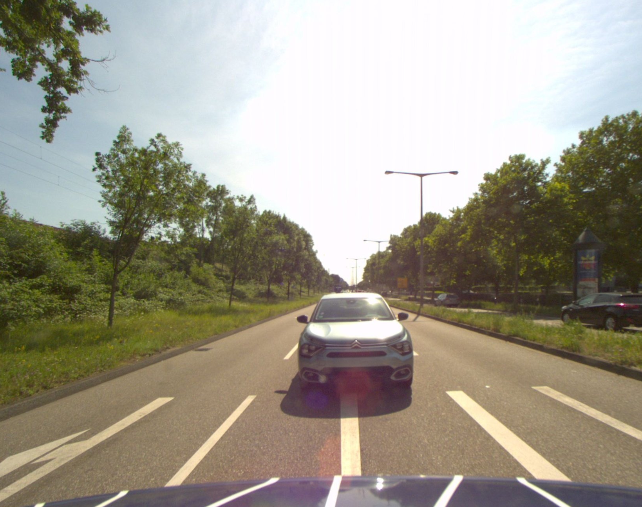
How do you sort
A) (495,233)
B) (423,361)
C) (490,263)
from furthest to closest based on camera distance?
(490,263) > (495,233) > (423,361)

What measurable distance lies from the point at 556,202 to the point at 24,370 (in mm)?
30140

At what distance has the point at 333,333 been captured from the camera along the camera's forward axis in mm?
5652

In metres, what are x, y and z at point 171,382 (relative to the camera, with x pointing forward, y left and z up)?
(6.91, 2.92, -2.57)

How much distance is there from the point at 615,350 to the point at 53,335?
52.3 feet

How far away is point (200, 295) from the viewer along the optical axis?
2738 cm

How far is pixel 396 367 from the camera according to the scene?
4844mm

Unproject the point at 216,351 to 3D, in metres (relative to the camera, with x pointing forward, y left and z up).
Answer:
(10.85, 3.18, -3.05)

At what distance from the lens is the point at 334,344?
5133 millimetres

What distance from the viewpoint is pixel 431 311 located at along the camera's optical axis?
65.2ft

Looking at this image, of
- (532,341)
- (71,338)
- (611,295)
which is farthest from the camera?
(611,295)

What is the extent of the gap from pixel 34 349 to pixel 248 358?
516cm

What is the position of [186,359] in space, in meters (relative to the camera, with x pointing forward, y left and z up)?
(9.47, 3.57, -2.89)

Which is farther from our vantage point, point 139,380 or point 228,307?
point 228,307

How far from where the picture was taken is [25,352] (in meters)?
9.39

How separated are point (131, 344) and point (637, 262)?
32218 mm

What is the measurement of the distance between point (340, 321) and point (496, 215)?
81.5 feet

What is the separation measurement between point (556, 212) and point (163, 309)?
88.4 feet

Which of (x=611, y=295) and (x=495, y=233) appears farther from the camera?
(x=611, y=295)

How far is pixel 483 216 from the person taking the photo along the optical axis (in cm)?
2893

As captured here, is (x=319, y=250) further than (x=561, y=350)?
Yes

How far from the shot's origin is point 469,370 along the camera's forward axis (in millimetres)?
6857

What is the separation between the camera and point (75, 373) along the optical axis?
22.4ft
